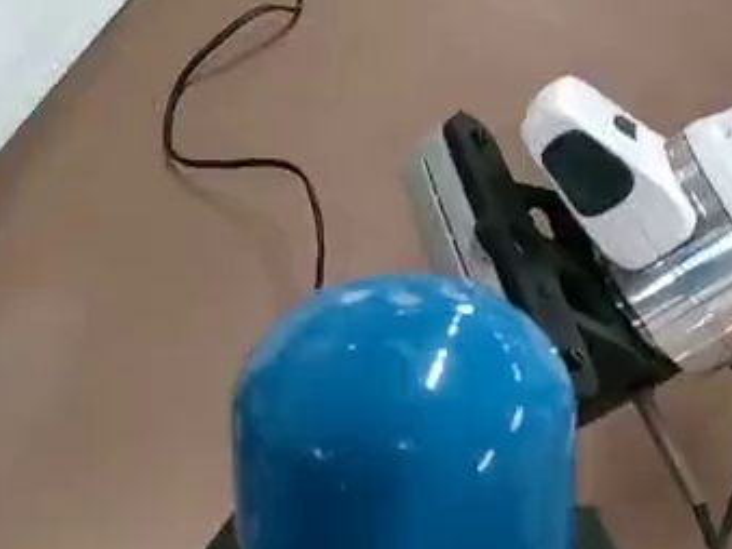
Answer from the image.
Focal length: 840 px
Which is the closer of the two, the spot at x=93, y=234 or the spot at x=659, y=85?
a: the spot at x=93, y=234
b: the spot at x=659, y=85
a

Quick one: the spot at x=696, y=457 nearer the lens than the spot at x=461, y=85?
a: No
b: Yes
b

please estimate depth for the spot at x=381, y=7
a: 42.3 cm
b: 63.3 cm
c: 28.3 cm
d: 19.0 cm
b

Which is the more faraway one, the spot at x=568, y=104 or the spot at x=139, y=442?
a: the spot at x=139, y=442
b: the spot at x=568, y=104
a

